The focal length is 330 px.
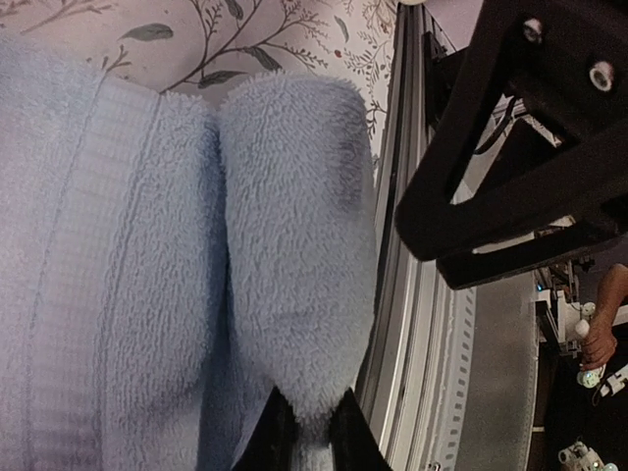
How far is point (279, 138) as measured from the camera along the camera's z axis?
0.095 m

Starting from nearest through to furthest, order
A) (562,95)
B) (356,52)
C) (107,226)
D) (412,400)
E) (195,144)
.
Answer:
(562,95) → (107,226) → (195,144) → (412,400) → (356,52)

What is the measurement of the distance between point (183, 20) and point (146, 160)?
8.5cm

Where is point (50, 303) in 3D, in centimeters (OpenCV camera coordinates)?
(-7.2, 2.0, 7.1)

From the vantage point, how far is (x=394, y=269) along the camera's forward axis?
0.223 m

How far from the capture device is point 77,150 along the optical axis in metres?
0.084

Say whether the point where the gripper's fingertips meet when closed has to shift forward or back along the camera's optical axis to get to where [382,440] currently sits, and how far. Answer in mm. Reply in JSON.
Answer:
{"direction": "forward", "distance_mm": 74}

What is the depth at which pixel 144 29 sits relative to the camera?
0.383 feet

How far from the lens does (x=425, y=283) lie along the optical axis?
23.3 cm

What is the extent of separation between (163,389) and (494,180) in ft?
0.462

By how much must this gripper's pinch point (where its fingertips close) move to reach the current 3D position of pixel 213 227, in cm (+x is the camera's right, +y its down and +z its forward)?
(-3.4, -5.3, 1.8)

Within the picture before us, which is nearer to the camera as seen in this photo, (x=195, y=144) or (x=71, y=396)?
(x=71, y=396)

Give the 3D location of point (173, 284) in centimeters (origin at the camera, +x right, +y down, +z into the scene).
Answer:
(-4.3, 1.6, 9.7)

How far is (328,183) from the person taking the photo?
0.096 meters

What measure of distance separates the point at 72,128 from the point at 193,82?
6.2cm

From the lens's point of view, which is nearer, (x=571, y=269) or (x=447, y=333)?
(x=447, y=333)

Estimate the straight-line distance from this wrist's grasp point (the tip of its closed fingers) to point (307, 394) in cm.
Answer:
1.9

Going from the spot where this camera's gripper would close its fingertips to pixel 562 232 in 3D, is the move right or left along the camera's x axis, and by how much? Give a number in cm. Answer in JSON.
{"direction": "right", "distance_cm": 9.2}

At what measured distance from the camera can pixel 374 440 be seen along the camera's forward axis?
64 mm

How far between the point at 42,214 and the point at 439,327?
0.820ft

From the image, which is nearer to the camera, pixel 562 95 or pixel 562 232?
pixel 562 95

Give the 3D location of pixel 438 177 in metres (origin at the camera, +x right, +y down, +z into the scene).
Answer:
(0.030, -0.013, 0.075)

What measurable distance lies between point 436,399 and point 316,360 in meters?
0.184

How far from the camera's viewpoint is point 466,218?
69mm

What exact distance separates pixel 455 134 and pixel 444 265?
0.203ft

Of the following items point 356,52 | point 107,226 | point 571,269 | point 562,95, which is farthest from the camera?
point 571,269

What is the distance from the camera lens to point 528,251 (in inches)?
4.12
